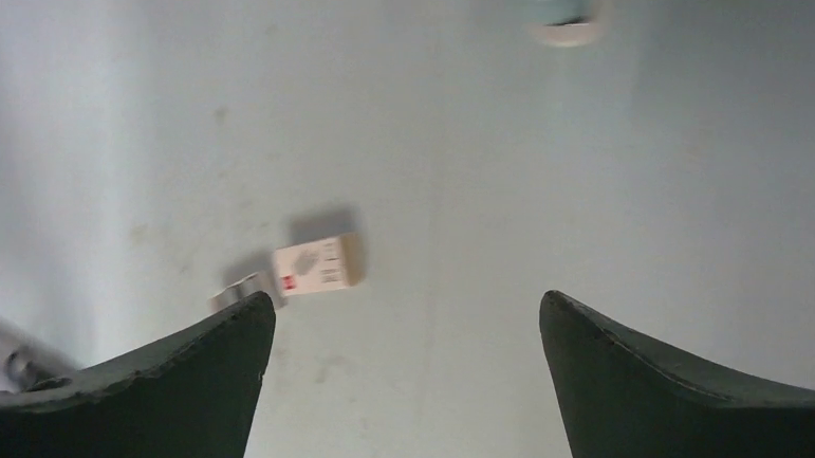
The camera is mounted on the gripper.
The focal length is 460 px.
### Is the white box at (319,264) at a distance of less than 0.3 m from the tips of the gripper fingers?
Options: No | Yes
Yes

